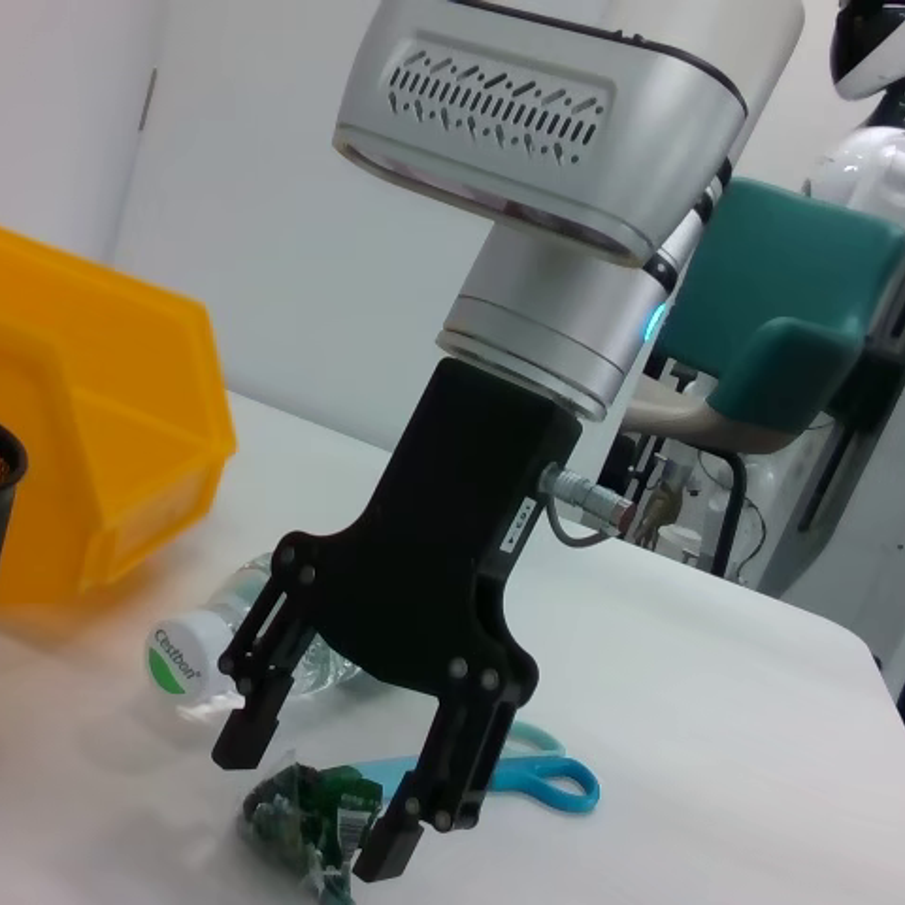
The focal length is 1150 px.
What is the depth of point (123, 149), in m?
0.838
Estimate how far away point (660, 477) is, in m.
2.339
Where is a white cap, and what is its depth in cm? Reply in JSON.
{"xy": [187, 645], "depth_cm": 40.7}
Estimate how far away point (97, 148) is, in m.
0.800
